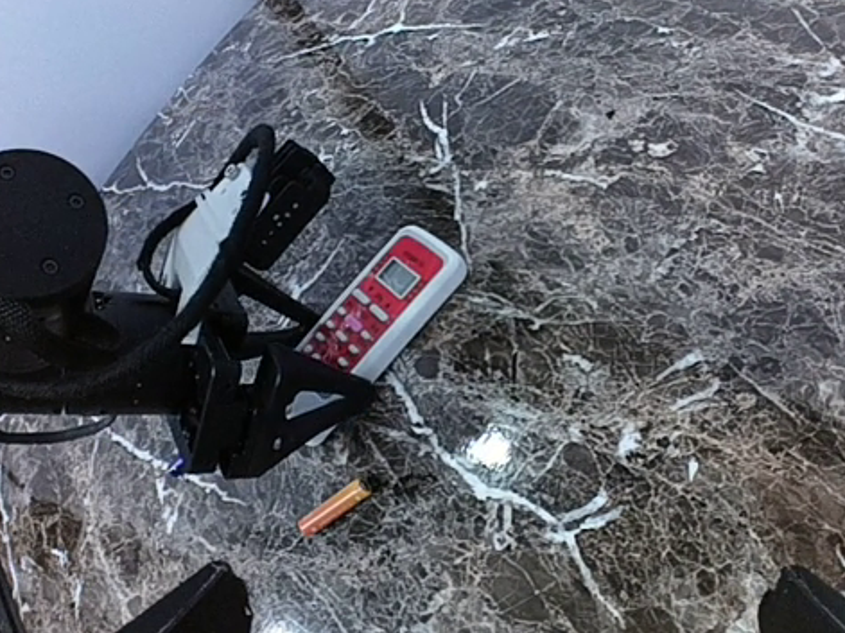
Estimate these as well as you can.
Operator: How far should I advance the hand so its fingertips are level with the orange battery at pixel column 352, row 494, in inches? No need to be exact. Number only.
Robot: 6
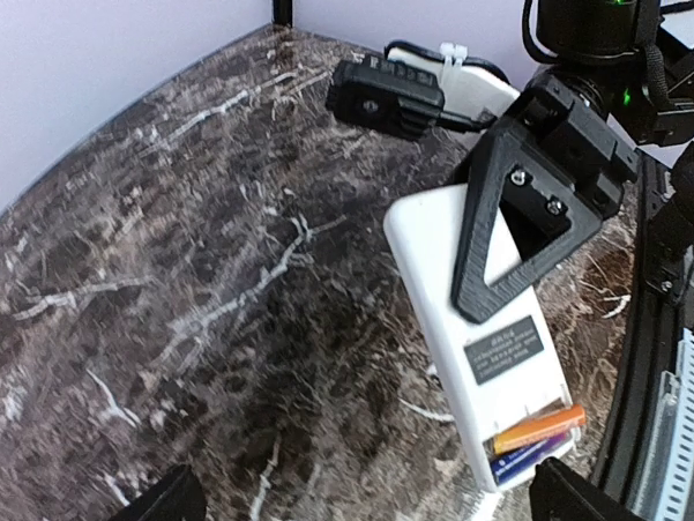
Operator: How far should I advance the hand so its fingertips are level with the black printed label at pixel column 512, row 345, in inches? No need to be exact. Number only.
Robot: 3
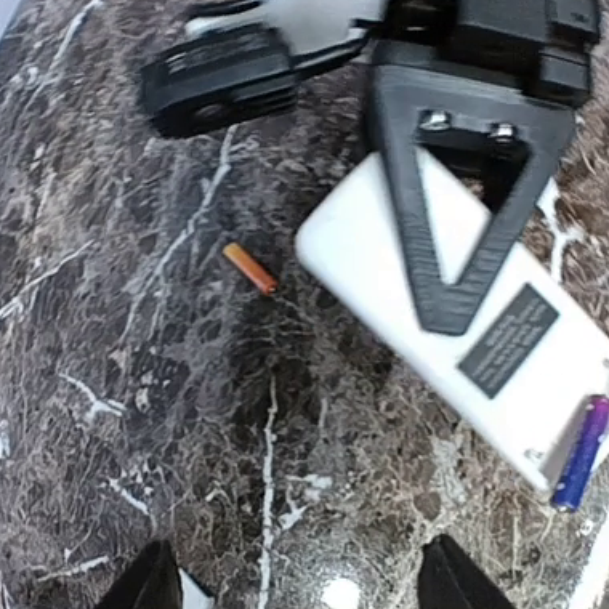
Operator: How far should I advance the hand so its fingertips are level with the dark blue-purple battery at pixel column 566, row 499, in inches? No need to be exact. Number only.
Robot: 2
